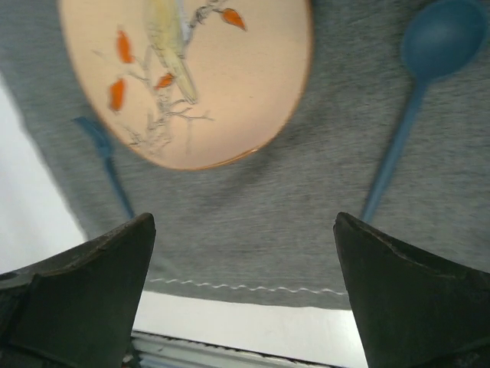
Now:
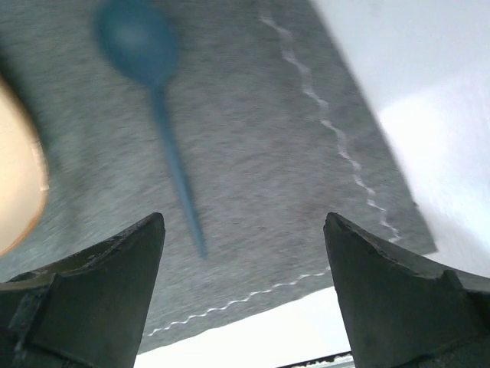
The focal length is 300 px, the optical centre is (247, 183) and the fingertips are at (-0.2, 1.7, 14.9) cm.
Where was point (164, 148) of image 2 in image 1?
[390, 135]
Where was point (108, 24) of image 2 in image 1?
[424, 20]
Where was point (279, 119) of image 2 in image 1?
out of view
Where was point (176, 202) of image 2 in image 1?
[366, 184]
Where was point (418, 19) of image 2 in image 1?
out of view
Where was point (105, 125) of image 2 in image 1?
[350, 96]
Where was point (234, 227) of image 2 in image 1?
[404, 226]
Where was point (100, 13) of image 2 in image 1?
[426, 10]
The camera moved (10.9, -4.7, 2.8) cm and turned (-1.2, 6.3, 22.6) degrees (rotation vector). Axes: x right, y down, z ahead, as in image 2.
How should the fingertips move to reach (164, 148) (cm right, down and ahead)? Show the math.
In image 1: (390, 135)
Lens distortion: small
With the camera's turn undone = (390, 135) rotated by (1.2, -6.3, -22.6) degrees = (324, 87)
Disparity in x = 324 - 164 = 160 px
Pixels from centre = 324 - 247 = 77 px
Depth = (focal length · move right - pixels from centre · move ahead) / disparity = (300 · 10.9 - 77 · 2.8) / 160 = (3270 - 215.6) / 160 = 3054.4 / 160 = 19.1 cm
Right of the camera = (x - centre x) · depth / focal length = (164 - 247) · 19.1 / 300 = -5.3 cm
Down from the camera = (y - centre y) · depth / focal length = (148 - 183) · 19.1 / 300 = -2.2 cm
From the fingertips = (right, down, depth) - fingertips = (-5.3, -2.2, 19.1) - (-0.2, 1.7, 14.9) = (-5.1, -3.9, 4.2) cm
Would the fingertips close on that exact spot? no
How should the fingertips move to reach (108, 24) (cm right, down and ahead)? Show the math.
In image 1: (424, 20)
Lens distortion: small
With the camera's turn undone = (424, 20) rotated by (1.2, -6.3, -22.6) degrees = (312, -29)
Disparity in x = 312 - 108 = 204 px
Pixels from centre = 312 - 247 = 65 px
Depth = (focal length · move right - pixels from centre · move ahead) / disparity = (300 · 10.9 - 65 · 2.8) / 204 = (3270 - 182) / 204 = 3088 / 204 = 15.1 cm
Right of the camera = (x - centre x) · depth / focal length = (108 - 247) · 15.1 / 300 = -7.0 cm
Down from the camera = (y - centre y) · depth / focal length = (24 - 183) · 15.1 / 300 = -8.0 cm
From the fingertips = (right, down, depth) - fingertips = (-7.0, -8.0, 15.1) - (-0.2, 1.7, 14.9) = (-6.8, -9.7, 0.2) cm
Would the fingertips close on that exact spot? no
